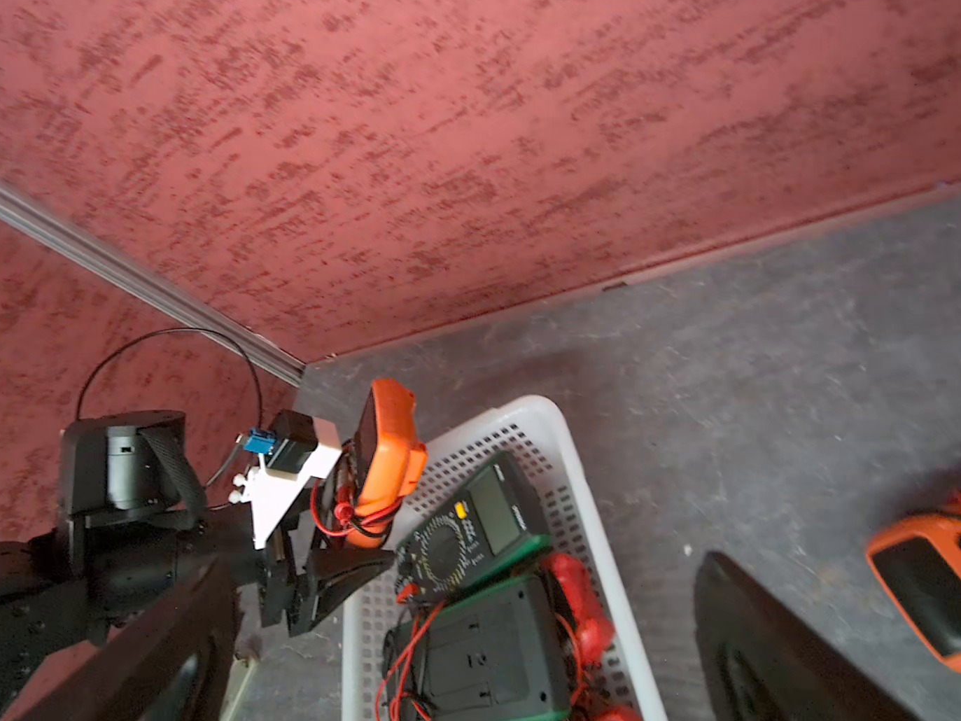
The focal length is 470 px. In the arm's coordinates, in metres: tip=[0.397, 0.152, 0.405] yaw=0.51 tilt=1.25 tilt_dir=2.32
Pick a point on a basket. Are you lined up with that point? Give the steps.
Basket: at (523, 427)
Spot straight below the gripper: (777, 707)
Error right in the image ≈ -0.130 m
Error up in the image ≈ 0.202 m
Image right, in the arm's axes = (cos(yaw), sin(yaw)) = (cos(0.51), sin(0.51)) = (0.873, 0.488)
Image up, in the arm's axes = (-sin(yaw), cos(yaw)) = (-0.488, 0.873)
Move = error right × image right + error up × image up = -0.130 × (0.873, 0.488) + 0.202 × (-0.488, 0.873) = (-0.212, 0.113) m
Target = tip + move = (0.397, 0.152) + (-0.212, 0.113) = (0.185, 0.265) m
Distance to move = √((-0.212)² + 0.113²) = 0.240 m
Lined up (within 0.02 m)? 0.240 ≥ 0.02, so no
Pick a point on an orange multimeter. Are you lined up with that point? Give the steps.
Orange multimeter: at (388, 451)
Spot straight below the gripper: (777, 707)
Error right in the image ≈ -0.165 m
Error up in the image ≈ 0.129 m
Image right, in the arm's axes = (cos(yaw), sin(yaw)) = (cos(0.51), sin(0.51)) = (0.873, 0.488)
Image up, in the arm's axes = (-sin(yaw), cos(yaw)) = (-0.488, 0.873)
Move = error right × image right + error up × image up = -0.165 × (0.873, 0.488) + 0.129 × (-0.488, 0.873) = (-0.207, 0.032) m
Target = tip + move = (0.397, 0.152) + (-0.207, 0.032) = (0.190, 0.184) m
Distance to move = √((-0.207)² + 0.032²) = 0.209 m
Lined up (within 0.02 m)? 0.209 ≥ 0.02, so no
